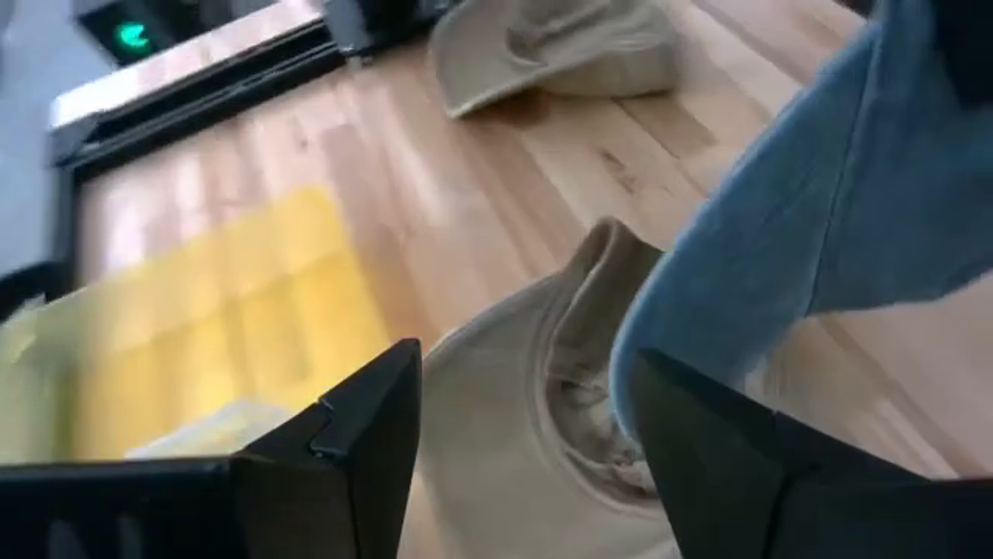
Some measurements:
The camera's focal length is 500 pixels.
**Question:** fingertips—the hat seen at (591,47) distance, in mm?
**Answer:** 417 mm

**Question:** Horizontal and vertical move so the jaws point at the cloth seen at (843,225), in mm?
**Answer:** 89 mm to the right, 22 mm up

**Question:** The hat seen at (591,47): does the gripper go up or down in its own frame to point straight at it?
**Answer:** up

